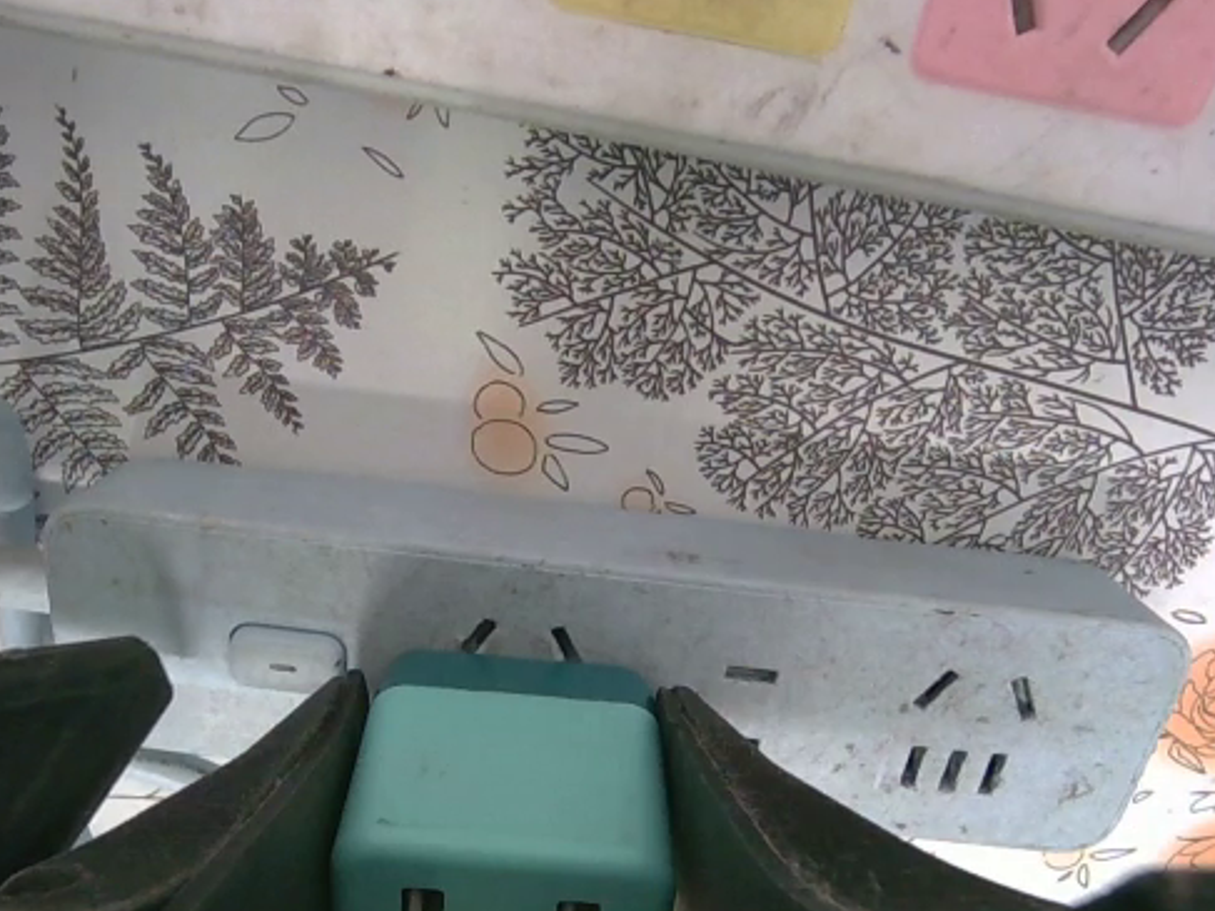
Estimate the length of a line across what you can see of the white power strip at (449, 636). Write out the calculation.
Actual size ≈ 17.1 cm
Edges: (50, 591), (1163, 717)
Size in pixels = √((1163 - 50)² + (717 - 591)²) = 1120 px
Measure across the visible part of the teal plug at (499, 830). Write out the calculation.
Actual size ≈ 3.8 cm
Edges: (346, 818), (669, 844)
Size in pixels = √((669 - 346)² + (844 - 818)²) = 324 px
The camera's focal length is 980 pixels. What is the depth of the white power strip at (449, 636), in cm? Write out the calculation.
Depth = focal length × actual size / size in pixels = 980 × 17.1 / 1120 = 15.0 cm
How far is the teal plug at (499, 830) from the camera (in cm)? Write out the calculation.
Depth = focal length × actual size / size in pixels = 980 × 3.8 / 324 = 11.5 cm
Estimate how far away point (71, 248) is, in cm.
15.4
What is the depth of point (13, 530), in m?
0.17
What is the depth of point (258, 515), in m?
0.15
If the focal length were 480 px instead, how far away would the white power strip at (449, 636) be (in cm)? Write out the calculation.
Depth = focal length × actual size / size in pixels = 480 × 17.1 / 1120 = 7.3 cm
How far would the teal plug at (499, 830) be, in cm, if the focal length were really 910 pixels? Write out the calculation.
Depth = focal length × actual size / size in pixels = 910 × 3.8 / 324 = 10.7 cm
